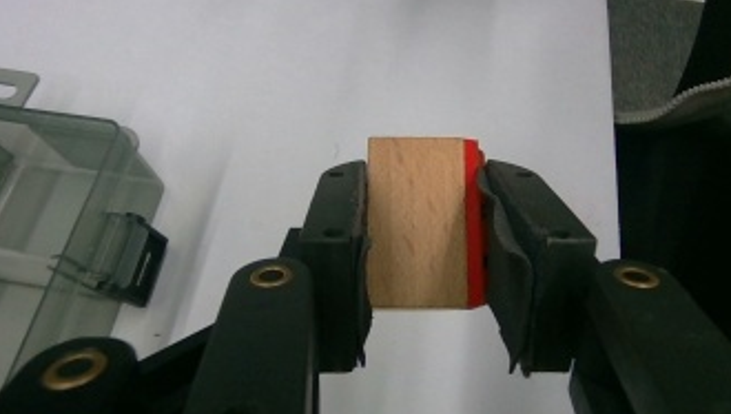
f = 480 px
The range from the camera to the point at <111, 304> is 0.17 m.
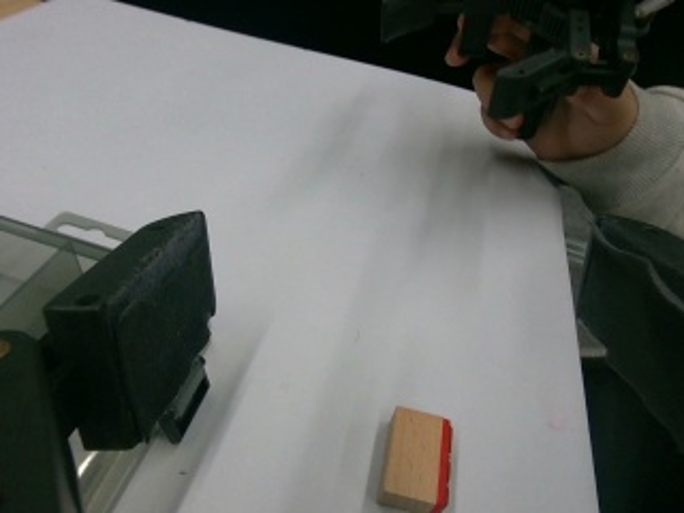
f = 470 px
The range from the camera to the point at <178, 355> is 0.08 m.
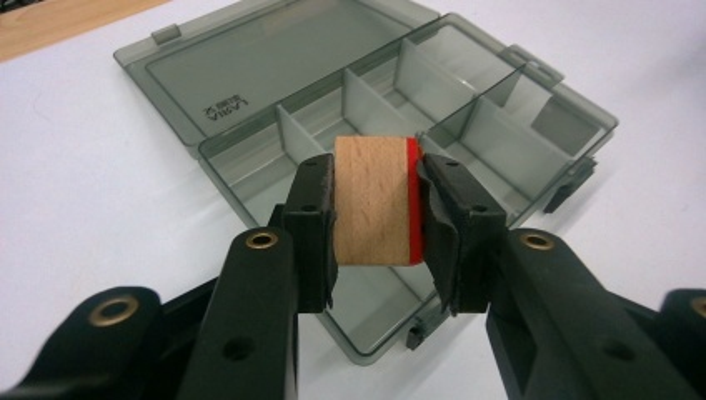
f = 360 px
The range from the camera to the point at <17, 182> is 0.21 m.
